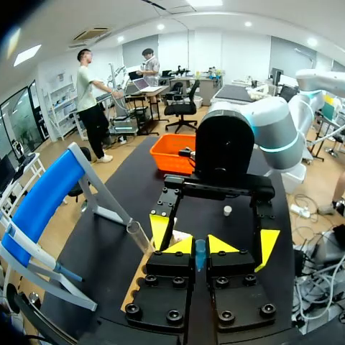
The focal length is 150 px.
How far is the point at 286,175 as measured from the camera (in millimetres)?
1173

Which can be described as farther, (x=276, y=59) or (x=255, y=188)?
(x=276, y=59)

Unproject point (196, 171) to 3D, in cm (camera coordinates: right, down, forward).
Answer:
(3.0, -0.1, 18.7)

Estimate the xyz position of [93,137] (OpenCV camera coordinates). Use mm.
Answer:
(-1081, -481, 1839)

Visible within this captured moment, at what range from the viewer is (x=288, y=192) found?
126.6cm

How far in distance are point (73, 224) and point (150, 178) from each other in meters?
1.399

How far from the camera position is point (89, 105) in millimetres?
1572

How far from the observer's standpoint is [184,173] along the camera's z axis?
1.900 feet

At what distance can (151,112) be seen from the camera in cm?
297.0

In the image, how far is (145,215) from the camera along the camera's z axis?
0.454 meters

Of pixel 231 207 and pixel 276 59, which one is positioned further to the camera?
pixel 276 59

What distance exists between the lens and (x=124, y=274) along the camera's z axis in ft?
1.045

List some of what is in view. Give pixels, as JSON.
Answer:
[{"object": "tube", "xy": [199, 257]}]

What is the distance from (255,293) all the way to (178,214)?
0.402 meters

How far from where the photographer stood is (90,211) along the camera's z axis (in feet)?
1.607

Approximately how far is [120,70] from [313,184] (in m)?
4.060

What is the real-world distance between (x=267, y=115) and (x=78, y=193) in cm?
144.0

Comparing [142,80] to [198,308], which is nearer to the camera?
[198,308]
